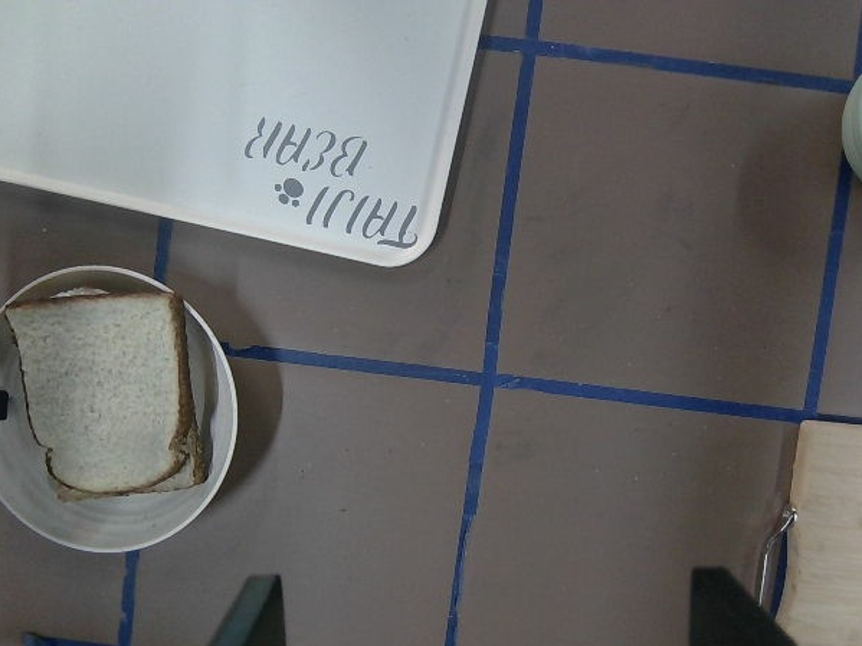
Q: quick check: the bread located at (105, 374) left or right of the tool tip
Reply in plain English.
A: To line up with the bread located at (105, 374), the gripper must shift left.
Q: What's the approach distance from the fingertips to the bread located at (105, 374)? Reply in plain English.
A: Only counting the approach direction, the bread located at (105, 374) is forward of the fingertip plane by 0.296 m.
